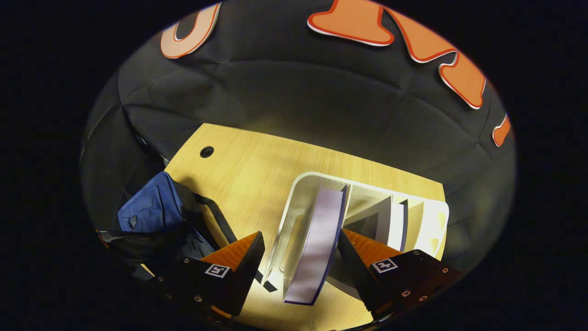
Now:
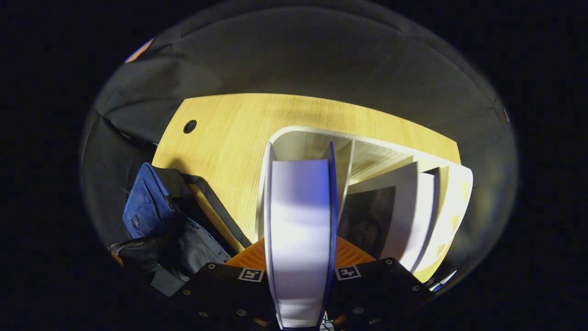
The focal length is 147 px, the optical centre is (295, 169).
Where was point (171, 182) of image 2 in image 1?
[184, 196]
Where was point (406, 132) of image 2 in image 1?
[394, 178]
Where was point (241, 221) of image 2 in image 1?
hidden
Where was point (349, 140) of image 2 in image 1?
[348, 185]
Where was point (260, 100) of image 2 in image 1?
[275, 142]
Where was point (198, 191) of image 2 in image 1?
[208, 211]
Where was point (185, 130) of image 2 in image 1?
[202, 154]
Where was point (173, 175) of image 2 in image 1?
[186, 191]
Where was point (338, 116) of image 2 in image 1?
[338, 166]
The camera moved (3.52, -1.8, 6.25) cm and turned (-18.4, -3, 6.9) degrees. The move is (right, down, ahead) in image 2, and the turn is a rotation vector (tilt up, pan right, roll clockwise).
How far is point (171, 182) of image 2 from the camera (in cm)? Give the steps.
Same point in image 1: (184, 196)
Lens distortion: too large to triangulate
Estimated depth ≈ 24.1 cm
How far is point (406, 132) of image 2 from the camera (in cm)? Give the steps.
Same point in image 1: (394, 178)
Lens distortion: too large to triangulate
Estimated depth ≈ 32.9 cm
